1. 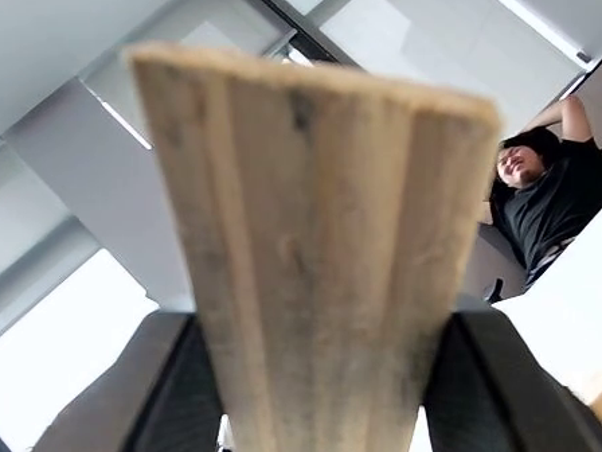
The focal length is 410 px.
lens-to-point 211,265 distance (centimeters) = 7.0
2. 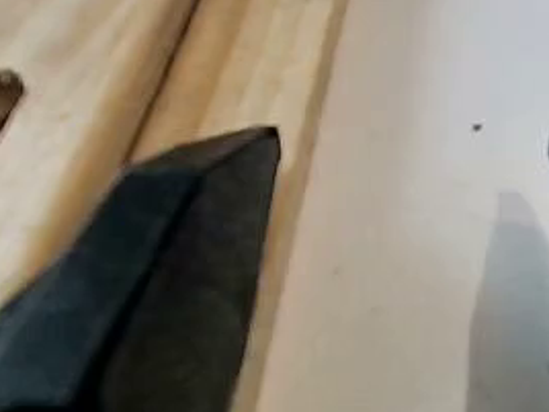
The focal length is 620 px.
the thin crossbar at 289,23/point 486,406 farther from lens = thin crossbar at 289,23
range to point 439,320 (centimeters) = 9.0
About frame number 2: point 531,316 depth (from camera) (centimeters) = 8.8
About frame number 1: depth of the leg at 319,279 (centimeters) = 6.8
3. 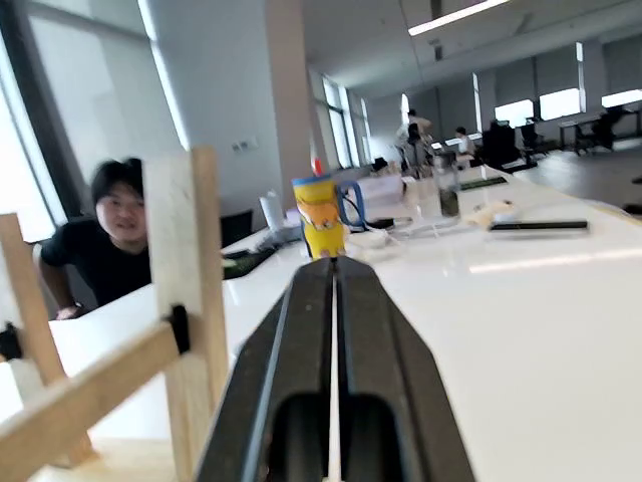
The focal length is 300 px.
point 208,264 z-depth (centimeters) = 16.3
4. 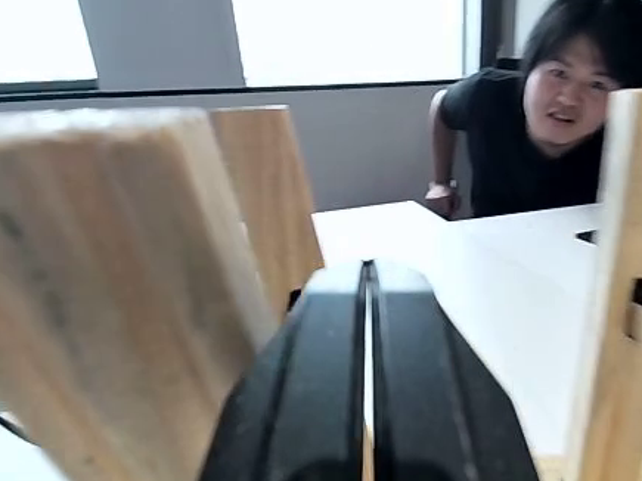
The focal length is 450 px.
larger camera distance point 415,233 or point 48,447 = point 415,233
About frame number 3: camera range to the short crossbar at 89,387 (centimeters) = 12.8
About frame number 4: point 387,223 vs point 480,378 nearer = point 480,378
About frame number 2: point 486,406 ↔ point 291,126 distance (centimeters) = 5.4
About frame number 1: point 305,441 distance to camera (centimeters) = 8.4
